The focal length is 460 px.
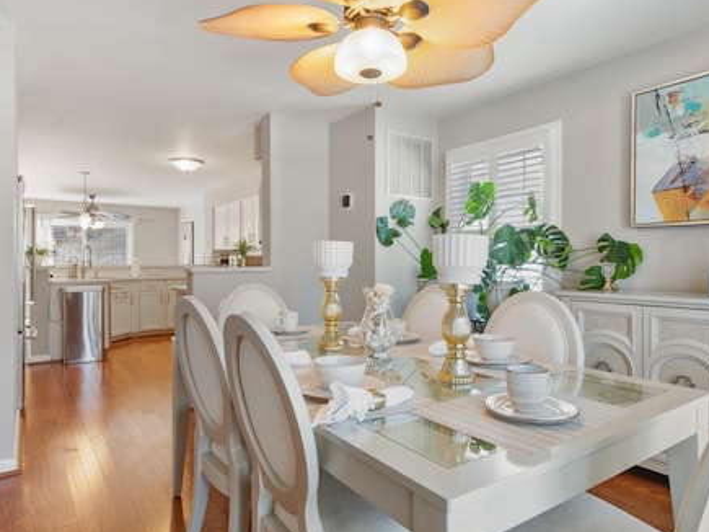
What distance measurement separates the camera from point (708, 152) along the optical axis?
8.10 ft

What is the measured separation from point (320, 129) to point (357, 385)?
3362 millimetres

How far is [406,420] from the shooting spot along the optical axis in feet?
3.80

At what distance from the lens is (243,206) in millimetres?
7023

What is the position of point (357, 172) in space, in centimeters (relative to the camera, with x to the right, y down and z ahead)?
(3, -81, 398)

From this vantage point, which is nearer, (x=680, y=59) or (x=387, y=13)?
(x=387, y=13)

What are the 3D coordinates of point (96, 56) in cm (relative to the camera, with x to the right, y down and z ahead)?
(-160, -130, 286)

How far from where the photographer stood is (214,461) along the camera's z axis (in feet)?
5.53

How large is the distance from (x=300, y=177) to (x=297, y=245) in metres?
0.63

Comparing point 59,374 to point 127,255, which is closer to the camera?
point 59,374

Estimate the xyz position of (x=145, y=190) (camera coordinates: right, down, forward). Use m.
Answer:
(-3.68, -1.34, 8.12)

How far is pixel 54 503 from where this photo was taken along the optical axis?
215 cm

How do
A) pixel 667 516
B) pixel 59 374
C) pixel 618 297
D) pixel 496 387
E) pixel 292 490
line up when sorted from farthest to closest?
pixel 59 374 → pixel 618 297 → pixel 667 516 → pixel 496 387 → pixel 292 490

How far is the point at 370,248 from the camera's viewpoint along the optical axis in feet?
12.5

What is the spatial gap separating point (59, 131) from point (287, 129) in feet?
7.77

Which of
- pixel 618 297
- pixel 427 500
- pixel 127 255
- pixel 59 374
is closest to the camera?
pixel 427 500

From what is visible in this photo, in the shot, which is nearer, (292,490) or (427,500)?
(427,500)

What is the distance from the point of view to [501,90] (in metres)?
3.43

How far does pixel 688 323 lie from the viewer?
2.21 meters

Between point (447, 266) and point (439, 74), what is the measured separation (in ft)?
3.12

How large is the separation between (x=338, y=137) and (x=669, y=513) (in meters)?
3.51

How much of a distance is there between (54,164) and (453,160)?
5193mm

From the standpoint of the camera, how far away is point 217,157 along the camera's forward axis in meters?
5.72
